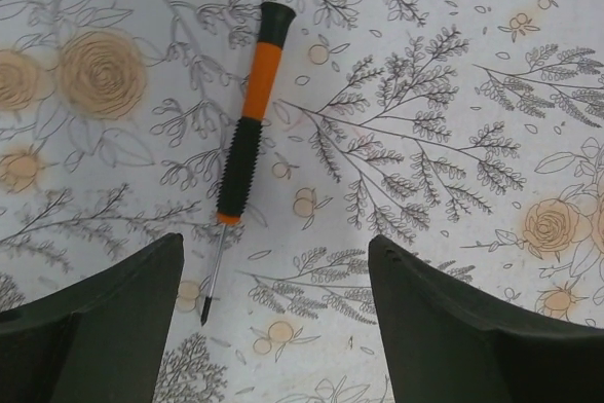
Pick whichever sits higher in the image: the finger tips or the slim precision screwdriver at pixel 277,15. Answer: The slim precision screwdriver at pixel 277,15.
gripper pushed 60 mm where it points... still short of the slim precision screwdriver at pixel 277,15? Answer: Yep.
